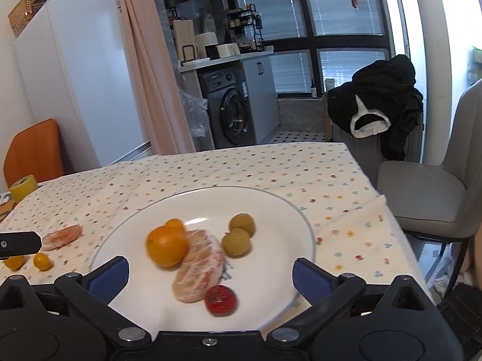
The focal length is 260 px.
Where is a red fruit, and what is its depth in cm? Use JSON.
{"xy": [221, 300], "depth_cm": 18.8}
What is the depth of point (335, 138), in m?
1.089
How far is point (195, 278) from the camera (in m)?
0.213
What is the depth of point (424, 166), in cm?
82.8
